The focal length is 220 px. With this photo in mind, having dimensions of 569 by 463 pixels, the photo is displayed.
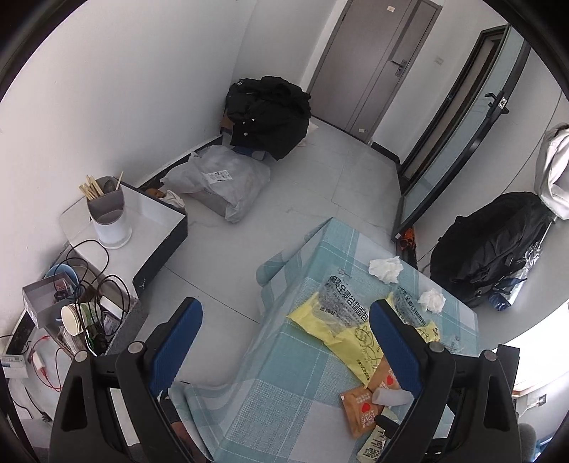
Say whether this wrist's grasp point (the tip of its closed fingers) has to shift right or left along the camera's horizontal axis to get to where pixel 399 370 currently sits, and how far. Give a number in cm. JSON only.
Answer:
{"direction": "right", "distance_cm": 4.8}

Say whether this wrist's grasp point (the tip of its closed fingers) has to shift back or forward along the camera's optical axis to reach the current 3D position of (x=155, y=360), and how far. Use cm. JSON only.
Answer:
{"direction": "back", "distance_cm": 7.0}

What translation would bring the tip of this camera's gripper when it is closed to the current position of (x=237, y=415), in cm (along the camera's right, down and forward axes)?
(-4.4, 12.8, 2.6)

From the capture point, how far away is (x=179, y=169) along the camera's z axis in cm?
73.3

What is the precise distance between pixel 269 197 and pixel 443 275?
31.42 inches

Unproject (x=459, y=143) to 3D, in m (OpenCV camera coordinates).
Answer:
(0.974, -0.550, 0.826)

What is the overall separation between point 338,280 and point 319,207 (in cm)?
87.8

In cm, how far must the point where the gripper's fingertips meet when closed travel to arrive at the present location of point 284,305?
16.6

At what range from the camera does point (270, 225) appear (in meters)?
0.908

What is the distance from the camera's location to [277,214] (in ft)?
3.147

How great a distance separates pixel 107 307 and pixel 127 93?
0.610 meters

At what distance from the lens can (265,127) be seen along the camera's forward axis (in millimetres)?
840

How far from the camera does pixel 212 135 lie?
1.016 meters

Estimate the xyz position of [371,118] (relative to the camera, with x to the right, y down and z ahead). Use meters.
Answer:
(0.929, -1.314, 1.912)

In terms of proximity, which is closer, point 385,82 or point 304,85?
point 385,82

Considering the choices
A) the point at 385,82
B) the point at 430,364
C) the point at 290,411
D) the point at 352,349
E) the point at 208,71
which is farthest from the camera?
the point at 385,82

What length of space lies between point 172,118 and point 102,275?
2.056 ft

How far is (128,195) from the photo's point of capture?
567mm

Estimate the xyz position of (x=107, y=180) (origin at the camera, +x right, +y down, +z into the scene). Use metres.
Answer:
(-0.473, -0.168, 0.429)

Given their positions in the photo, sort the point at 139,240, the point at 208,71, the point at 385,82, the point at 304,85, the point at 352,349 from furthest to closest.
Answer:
the point at 304,85 > the point at 385,82 > the point at 208,71 > the point at 139,240 > the point at 352,349

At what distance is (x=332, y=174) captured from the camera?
136.1 centimetres

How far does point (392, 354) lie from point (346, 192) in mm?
1303

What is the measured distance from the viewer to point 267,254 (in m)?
0.813

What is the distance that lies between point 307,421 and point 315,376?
53 mm

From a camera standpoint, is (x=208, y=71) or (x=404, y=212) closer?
(x=208, y=71)

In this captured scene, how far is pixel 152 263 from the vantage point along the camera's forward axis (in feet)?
1.476

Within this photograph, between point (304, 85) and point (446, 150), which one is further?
point (304, 85)
